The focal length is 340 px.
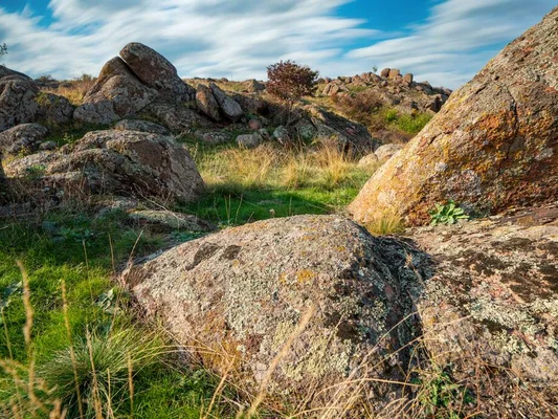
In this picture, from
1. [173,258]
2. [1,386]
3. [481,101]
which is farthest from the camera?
[481,101]

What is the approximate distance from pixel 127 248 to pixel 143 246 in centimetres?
16

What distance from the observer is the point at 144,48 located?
17.2 metres

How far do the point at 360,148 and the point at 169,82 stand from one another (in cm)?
1025

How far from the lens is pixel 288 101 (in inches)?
792

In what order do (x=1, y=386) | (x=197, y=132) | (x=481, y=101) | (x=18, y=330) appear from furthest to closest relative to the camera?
(x=197, y=132), (x=481, y=101), (x=18, y=330), (x=1, y=386)

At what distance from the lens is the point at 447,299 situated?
2133 mm

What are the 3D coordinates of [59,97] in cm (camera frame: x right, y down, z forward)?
(-951, -483, 1489)

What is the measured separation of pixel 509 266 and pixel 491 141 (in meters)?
1.51

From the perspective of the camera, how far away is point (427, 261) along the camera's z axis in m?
2.56

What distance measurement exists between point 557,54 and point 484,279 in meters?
2.50

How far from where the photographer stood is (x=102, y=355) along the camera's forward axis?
1947 millimetres

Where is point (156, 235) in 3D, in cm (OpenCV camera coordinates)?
(-141, 30, 396)

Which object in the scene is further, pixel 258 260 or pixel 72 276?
pixel 72 276

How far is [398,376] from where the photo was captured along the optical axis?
1.78 m

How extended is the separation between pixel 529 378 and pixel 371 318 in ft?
2.62

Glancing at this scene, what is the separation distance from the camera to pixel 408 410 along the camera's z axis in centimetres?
167

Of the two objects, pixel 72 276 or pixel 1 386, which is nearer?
pixel 1 386

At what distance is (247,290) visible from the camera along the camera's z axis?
7.27 feet

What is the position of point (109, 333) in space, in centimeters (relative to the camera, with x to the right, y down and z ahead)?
(-109, 80, 220)

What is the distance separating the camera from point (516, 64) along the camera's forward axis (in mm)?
3372

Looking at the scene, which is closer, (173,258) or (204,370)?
(204,370)

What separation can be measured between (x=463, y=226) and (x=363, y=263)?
1.42 meters
